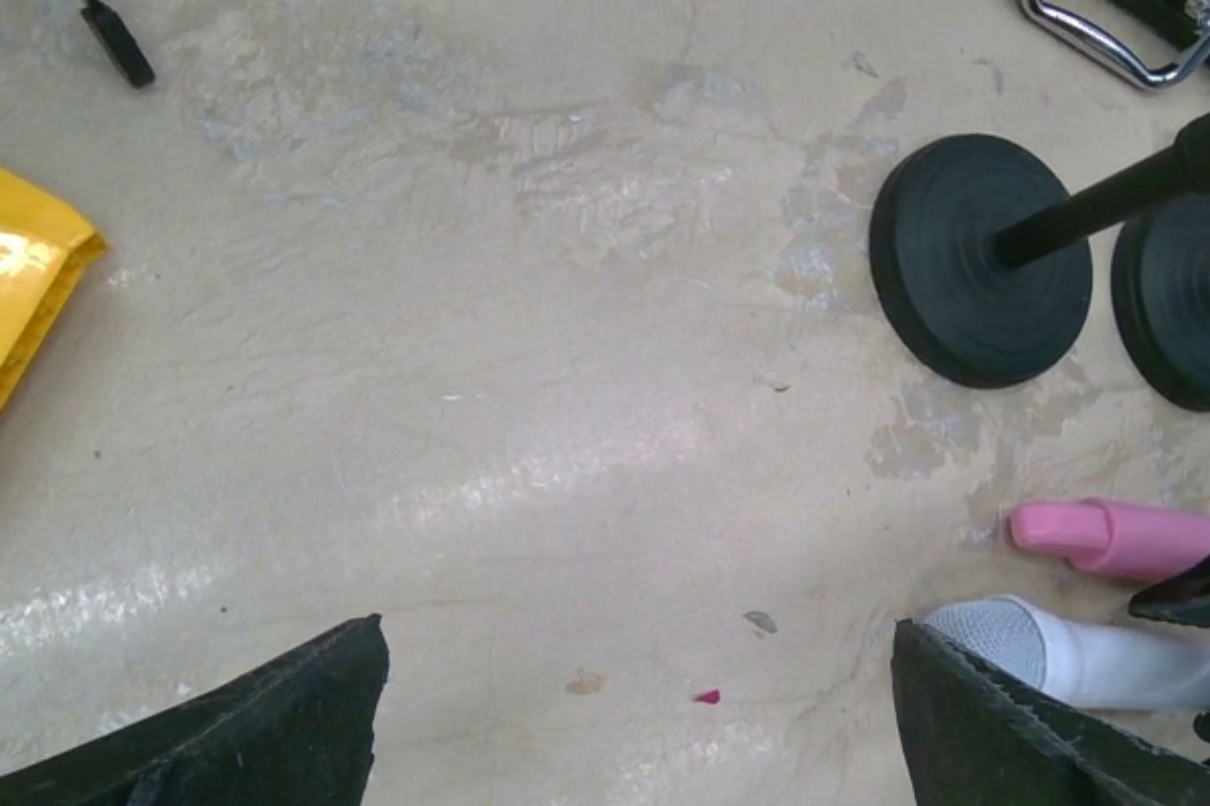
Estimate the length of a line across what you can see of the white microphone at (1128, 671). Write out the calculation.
True span ≈ 3.3 cm
Edge pixels: (1122, 709), (1136, 629)
Apparent span = sqrt((1136 - 1122)^2 + (709 - 629)^2) = 81 px
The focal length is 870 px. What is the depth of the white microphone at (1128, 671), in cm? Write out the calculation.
Depth = focal length * true span / apparent span = 870 * 3.3 / 81 = 35.4 cm
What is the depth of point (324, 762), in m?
0.12
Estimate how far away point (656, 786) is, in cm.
30.9
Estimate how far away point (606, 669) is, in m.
0.31
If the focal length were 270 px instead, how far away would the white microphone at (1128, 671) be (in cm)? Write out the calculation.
Depth = focal length * true span / apparent span = 270 * 3.3 / 81 = 11.0 cm
